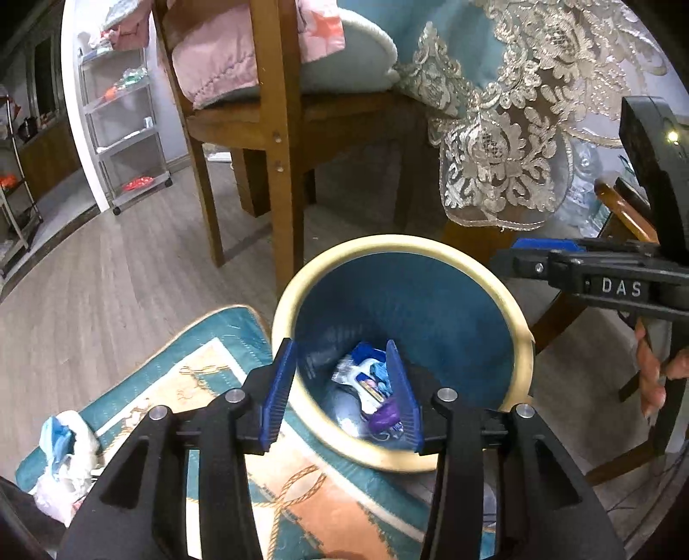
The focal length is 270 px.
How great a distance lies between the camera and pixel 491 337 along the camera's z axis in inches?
10.85

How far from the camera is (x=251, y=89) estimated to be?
10.52 inches

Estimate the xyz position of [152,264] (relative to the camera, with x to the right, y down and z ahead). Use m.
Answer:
(-0.587, -0.054, 0.671)

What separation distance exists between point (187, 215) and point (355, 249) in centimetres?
82.5

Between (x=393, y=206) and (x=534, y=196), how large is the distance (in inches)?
26.28

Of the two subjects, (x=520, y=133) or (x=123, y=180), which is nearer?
(x=520, y=133)

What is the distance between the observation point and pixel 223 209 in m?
0.861

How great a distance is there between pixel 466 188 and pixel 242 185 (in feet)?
2.261

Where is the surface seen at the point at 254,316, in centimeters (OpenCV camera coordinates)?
(-10.4, 4.1, 30.2)

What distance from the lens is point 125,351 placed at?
0.465 metres

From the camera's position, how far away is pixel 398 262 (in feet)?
1.091

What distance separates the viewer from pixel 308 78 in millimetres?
242

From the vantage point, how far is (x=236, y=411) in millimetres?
70

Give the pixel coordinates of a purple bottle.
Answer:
(383, 417)

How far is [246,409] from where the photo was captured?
73 mm

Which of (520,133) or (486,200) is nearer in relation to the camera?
(520,133)

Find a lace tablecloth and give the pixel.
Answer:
[508,151]

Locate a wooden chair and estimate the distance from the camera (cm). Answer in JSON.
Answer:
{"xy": [280, 172], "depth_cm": 30.3}

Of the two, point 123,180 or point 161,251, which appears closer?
point 161,251

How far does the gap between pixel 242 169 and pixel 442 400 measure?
79.9 centimetres
